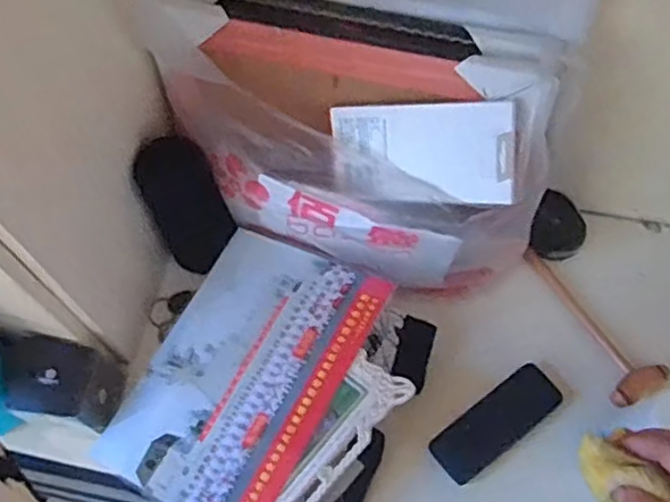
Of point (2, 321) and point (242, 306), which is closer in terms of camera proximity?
point (2, 321)

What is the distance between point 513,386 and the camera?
745 millimetres

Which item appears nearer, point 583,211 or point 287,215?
point 287,215

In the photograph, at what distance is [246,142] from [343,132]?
0.095 metres

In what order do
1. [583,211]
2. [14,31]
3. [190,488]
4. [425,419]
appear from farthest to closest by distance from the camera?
[583,211]
[425,419]
[190,488]
[14,31]

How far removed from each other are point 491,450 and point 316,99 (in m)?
0.406

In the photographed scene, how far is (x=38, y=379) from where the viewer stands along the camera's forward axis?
0.698m

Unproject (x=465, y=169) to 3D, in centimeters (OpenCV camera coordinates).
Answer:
(12.0, -7.4, 65.0)

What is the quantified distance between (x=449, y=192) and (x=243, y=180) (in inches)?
8.02

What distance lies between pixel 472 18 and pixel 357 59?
108mm

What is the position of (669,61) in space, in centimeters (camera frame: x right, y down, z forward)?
(31.5, -17.7, 66.8)

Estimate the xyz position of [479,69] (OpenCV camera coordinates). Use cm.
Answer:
(12.6, -15.6, 61.6)

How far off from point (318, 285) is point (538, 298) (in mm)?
264

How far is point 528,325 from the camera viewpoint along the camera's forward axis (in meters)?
0.799

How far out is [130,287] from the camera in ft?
2.534

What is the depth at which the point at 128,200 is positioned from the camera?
74.5 centimetres

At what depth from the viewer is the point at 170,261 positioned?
840 millimetres

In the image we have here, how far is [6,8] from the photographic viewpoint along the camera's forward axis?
23.49 inches

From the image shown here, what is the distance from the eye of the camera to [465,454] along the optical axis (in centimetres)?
72.3

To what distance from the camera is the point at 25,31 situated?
0.612 metres

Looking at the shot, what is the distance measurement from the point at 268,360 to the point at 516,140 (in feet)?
1.060

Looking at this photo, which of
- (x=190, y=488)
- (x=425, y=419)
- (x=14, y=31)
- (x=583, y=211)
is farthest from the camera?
(x=583, y=211)
